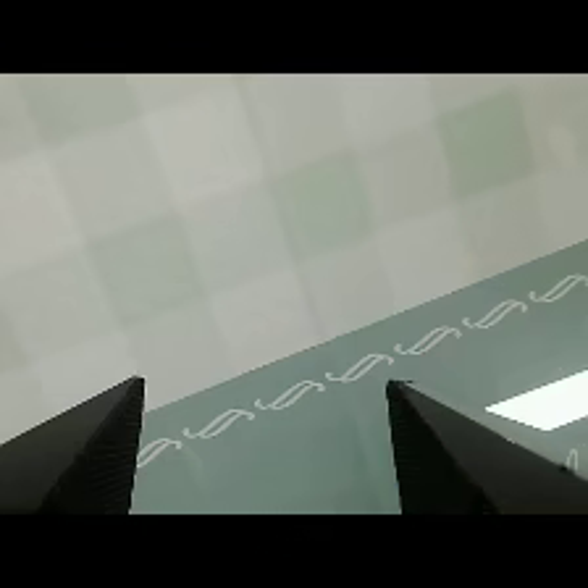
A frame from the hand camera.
Question: Does the surface at 426,300 fall at a range of less than 63 centimetres from the camera?
Answer: Yes.

Question: Does the surface at 261,439 fall at a range of less than 50 centimetres from the camera?
Answer: Yes.

Question: Does the surface at 19,245 fall at a range of less than 60 centimetres from the camera?
Answer: Yes.

Question: Does the surface at 547,90 fall at a range of less than 50 centimetres from the camera?
Answer: Yes.

Question: Does the surface at 418,216 fall at a range of less than 10 centimetres from the camera?
Answer: No.

Question: Does the surface at 552,439 fall at a range of less than 70 centimetres from the camera?
Answer: Yes.

